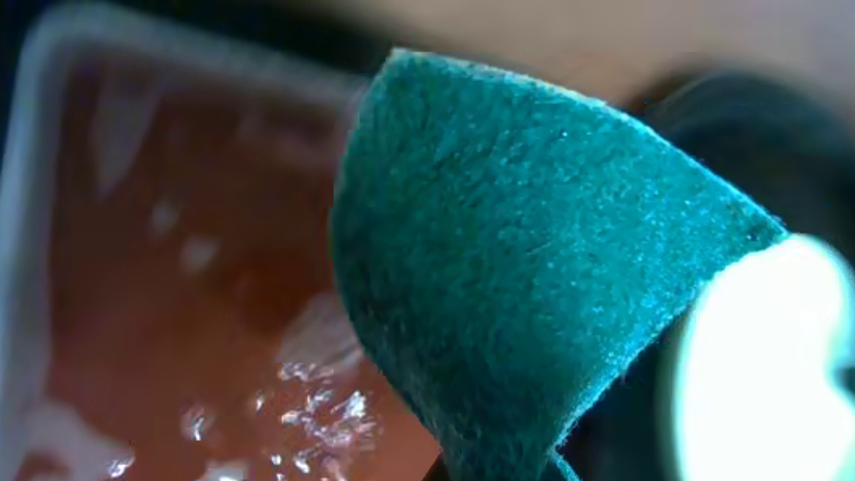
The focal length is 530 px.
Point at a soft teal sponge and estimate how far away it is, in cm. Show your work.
Position in the image: (533, 227)
Endpoints: (381, 368), (619, 111)
Apparent size = sqrt((619 - 381)^2 + (368 - 111)^2) = 350 px
Real size: about 5.1 cm
Depth = focal length * real size / apparent size = 530 * 5.1 / 350 = 7.7 cm
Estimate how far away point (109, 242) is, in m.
0.15
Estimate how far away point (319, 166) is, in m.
0.18
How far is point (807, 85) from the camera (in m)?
0.38
